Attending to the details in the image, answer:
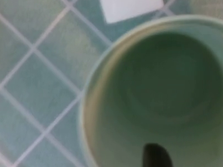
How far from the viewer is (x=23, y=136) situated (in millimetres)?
249

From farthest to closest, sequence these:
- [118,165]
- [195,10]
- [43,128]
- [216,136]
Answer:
1. [43,128]
2. [195,10]
3. [216,136]
4. [118,165]

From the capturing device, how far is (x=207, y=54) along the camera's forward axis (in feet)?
0.697

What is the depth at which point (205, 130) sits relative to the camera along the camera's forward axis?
19.8 centimetres

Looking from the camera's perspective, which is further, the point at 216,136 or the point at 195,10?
the point at 195,10

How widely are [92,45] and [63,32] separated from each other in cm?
2.2

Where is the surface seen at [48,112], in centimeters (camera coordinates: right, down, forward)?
(-4.6, 2.1, 24.3)

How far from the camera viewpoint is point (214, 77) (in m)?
0.215

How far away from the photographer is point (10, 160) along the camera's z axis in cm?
25.4

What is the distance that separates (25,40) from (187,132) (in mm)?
125

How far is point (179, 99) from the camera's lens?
0.737 ft

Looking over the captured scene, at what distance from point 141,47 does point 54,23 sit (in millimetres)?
63

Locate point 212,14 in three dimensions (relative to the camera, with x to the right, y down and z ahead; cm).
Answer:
(6.4, -4.4, 21.9)

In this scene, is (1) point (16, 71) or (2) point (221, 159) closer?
(2) point (221, 159)

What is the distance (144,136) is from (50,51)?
0.089 meters

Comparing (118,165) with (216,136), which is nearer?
(118,165)

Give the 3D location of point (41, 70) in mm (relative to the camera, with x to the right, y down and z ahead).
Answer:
(-50, -10, 237)

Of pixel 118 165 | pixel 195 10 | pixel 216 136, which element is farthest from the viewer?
pixel 195 10

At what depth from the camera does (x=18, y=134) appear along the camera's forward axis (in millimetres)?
249

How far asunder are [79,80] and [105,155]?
95 millimetres

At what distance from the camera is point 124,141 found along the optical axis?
0.578 feet

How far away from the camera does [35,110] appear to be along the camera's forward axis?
24.4cm

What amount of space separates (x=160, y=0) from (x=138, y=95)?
0.065 metres
